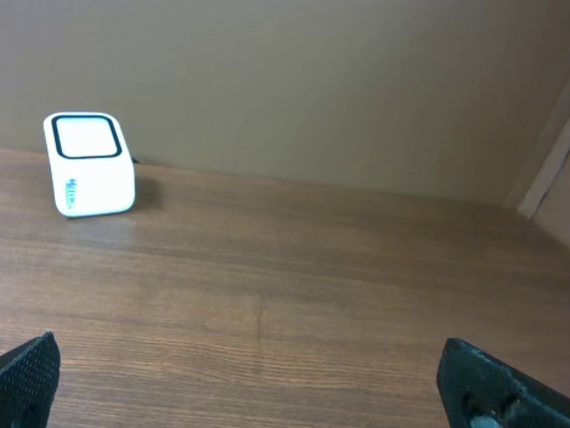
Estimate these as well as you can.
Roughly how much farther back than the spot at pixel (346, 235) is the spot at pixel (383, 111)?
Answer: 84 mm
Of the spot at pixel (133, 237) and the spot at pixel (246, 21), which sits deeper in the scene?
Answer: the spot at pixel (246, 21)
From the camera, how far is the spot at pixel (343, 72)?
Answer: 570 mm
